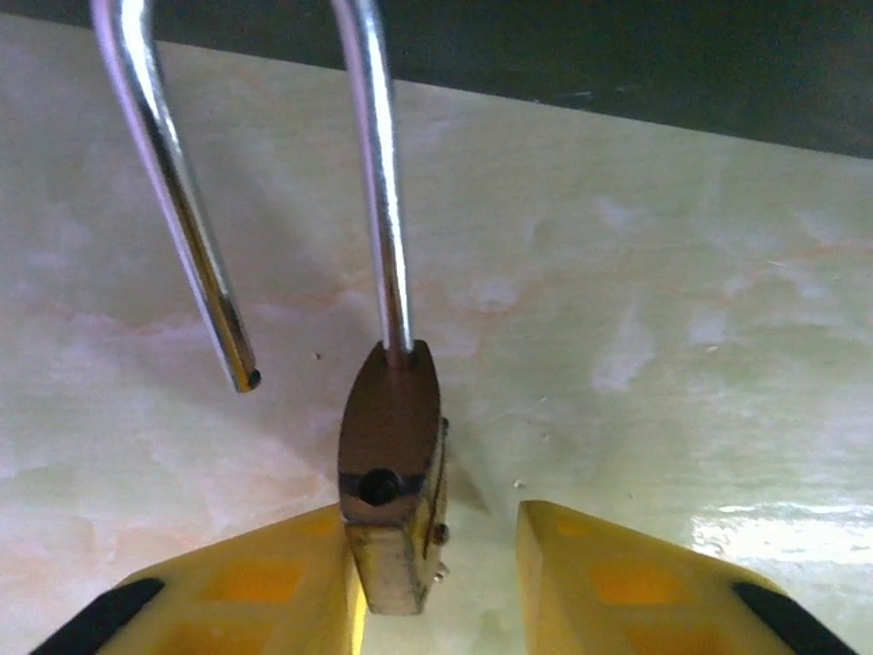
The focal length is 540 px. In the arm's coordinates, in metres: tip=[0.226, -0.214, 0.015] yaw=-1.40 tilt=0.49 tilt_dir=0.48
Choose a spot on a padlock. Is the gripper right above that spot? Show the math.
Padlock: pixel (393, 478)
Going straight down, the gripper lands at: (442, 494)
Gap right in the picture ≈ -0.003 m
Gap up in the picture ≈ 0.010 m
Picture right, in the arm's axes = (cos(yaw), sin(yaw)) = (cos(-1.40), sin(-1.40)) = (0.170, -0.985)
Picture up, in the arm's axes = (-sin(yaw), cos(yaw)) = (0.985, 0.170)
Move = gap right × picture right + gap up × picture up = -0.003 × (0.170, -0.985) + 0.010 × (0.985, 0.170) = (0.009, 0.005) m
Target = tip + move = (0.226, -0.214) + (0.009, 0.005) = (0.235, -0.209) m
Distance to move = √(0.009² + 0.005²) = 0.010 m
Lined up (within 0.02 m)? 0.010 < 0.02, so yes
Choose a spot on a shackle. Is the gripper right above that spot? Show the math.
Shackle: pixel (374, 178)
Going straight down, the gripper lands at: (442, 494)
Gap right in the picture ≈ -0.006 m
Gap up in the picture ≈ 0.050 m
Picture right, in the arm's axes = (cos(yaw), sin(yaw)) = (cos(-1.40), sin(-1.40)) = (0.170, -0.985)
Picture up, in the arm's axes = (-sin(yaw), cos(yaw)) = (0.985, 0.170)
Move = gap right × picture right + gap up × picture up = -0.006 × (0.170, -0.985) + 0.050 × (0.985, 0.170) = (0.048, 0.014) m
Target = tip + move = (0.226, -0.214) + (0.048, 0.014) = (0.274, -0.200) m
Distance to move = √(0.048² + 0.014²) = 0.050 m
Lined up (within 0.02 m)? 0.050 ≥ 0.02, so no
